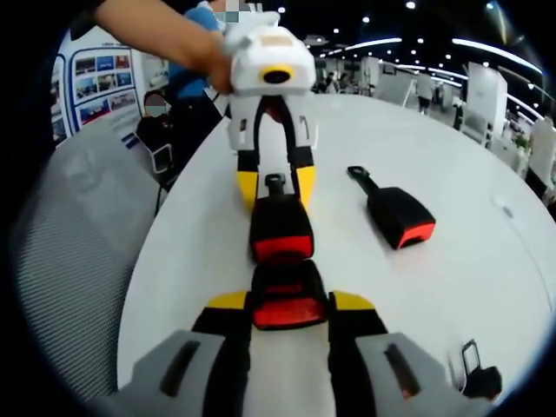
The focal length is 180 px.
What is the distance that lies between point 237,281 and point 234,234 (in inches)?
2.16

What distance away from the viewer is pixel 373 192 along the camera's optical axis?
182 mm

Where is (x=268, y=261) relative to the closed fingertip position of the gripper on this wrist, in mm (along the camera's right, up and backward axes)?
(-16, 25, -8)

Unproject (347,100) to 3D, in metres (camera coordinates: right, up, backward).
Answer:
(0.401, 0.722, -0.968)

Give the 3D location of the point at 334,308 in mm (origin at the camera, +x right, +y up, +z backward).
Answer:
(27, -52, -87)

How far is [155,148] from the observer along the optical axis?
1.36m

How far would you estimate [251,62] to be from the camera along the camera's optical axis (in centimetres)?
10.3

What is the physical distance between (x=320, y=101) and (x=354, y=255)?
104.2 cm

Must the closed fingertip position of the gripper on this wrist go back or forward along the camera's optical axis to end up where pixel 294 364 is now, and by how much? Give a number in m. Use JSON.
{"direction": "back", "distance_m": 0.036}

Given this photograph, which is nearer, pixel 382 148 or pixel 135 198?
pixel 135 198

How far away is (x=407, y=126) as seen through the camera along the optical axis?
0.49 meters

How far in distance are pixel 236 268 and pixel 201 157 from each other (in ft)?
1.03

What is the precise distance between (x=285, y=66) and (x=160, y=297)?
0.23 meters

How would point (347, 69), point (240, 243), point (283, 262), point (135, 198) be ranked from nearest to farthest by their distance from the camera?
1. point (283, 262)
2. point (240, 243)
3. point (135, 198)
4. point (347, 69)

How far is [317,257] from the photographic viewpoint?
0.15 m

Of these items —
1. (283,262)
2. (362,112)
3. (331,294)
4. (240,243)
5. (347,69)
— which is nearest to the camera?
(331,294)

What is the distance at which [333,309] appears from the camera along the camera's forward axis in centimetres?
8.7

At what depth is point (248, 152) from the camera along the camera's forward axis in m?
0.18

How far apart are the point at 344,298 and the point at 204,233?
15.9cm

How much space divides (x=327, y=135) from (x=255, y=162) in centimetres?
28.4

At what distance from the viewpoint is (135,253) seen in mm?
186

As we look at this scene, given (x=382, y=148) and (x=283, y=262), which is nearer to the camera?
(x=283, y=262)

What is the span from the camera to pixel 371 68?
158.95 inches

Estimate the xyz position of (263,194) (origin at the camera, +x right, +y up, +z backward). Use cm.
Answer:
(-2.7, 2.4, -23.5)

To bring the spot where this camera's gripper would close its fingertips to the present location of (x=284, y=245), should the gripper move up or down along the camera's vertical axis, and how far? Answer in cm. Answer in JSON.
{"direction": "up", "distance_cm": 3.7}

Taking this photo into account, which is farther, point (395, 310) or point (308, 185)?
point (308, 185)

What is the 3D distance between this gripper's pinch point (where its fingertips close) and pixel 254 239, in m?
0.05
